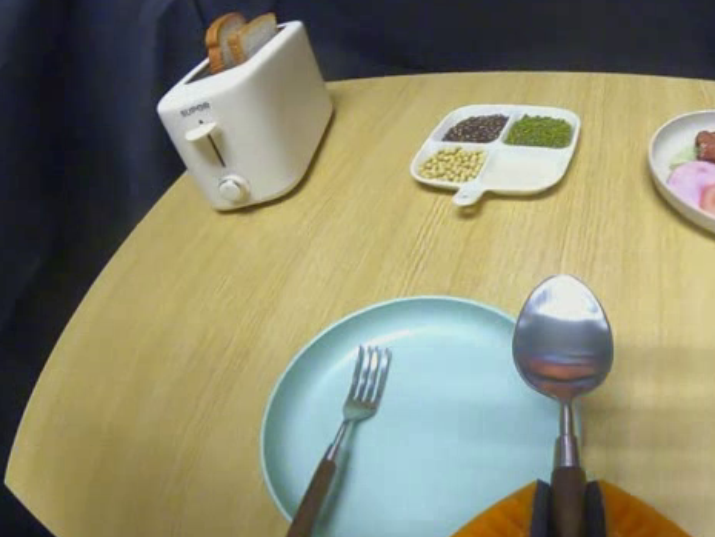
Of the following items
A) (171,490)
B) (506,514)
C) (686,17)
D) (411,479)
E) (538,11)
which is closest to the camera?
(506,514)

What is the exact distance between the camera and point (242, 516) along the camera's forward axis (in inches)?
12.01

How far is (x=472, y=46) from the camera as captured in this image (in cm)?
69.8

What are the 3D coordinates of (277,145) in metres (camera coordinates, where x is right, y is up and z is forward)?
(-0.091, 0.141, 0.509)

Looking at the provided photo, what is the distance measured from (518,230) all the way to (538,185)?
52 mm

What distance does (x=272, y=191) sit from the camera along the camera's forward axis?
53.7 centimetres

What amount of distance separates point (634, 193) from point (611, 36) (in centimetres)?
36.5

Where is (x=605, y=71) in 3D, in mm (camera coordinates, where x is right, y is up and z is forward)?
(333, 340, 621)

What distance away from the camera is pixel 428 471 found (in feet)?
0.921

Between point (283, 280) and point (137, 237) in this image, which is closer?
point (283, 280)

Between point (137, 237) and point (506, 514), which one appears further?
point (137, 237)

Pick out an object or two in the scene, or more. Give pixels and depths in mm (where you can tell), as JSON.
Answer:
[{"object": "spoon", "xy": [562, 356]}, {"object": "plate", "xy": [451, 445], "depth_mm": 287}, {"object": "fork", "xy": [332, 459], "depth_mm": 287}]

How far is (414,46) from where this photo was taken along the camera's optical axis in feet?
2.450

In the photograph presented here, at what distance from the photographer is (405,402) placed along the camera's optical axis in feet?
1.051

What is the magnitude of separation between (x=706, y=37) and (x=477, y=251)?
50.6cm

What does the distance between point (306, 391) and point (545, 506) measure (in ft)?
0.810

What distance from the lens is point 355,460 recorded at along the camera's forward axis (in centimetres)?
30.3

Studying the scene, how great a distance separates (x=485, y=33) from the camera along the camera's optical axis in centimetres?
67.0
